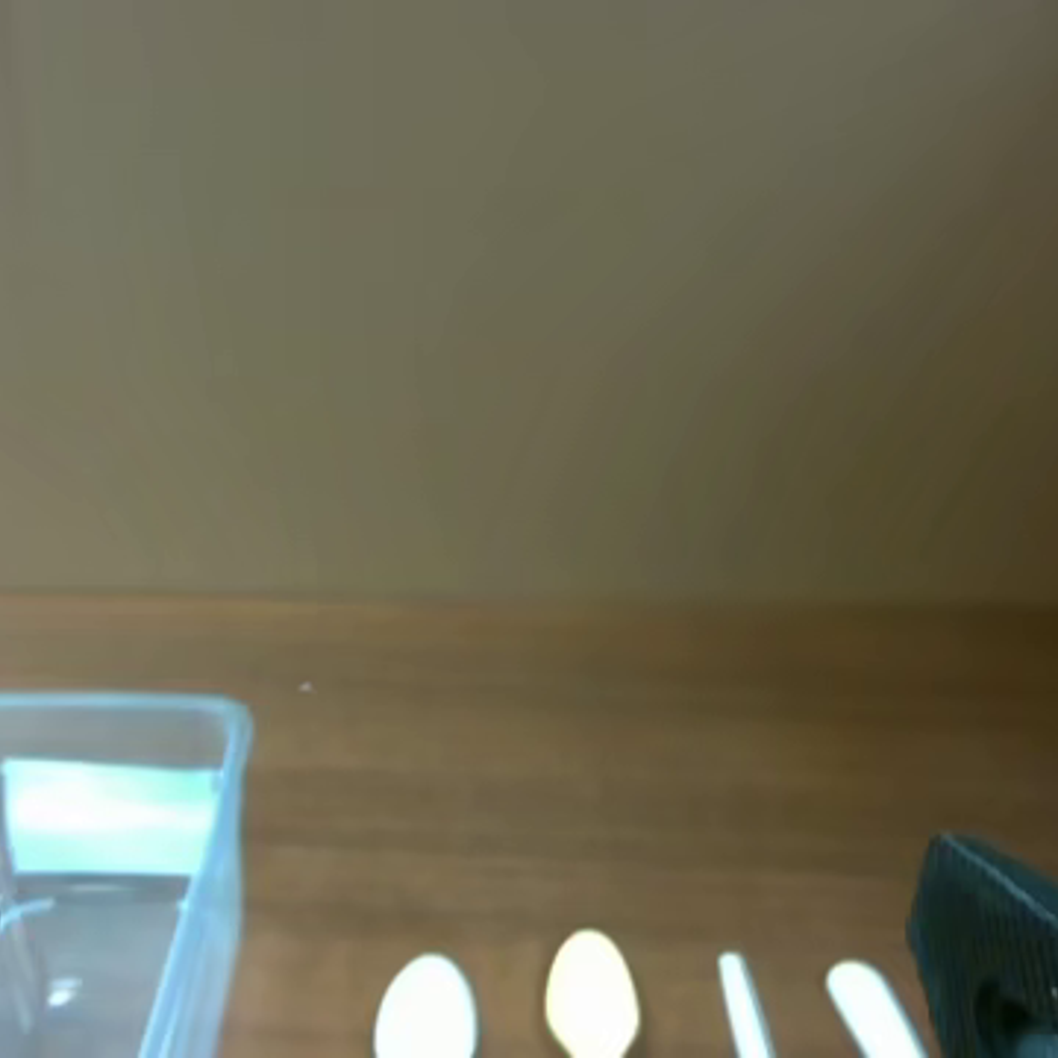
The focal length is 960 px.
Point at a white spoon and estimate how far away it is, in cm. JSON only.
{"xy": [430, 1009], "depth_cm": 36.2}
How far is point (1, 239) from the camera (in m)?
0.55
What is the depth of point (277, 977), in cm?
37.5
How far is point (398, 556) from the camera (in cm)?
64.3
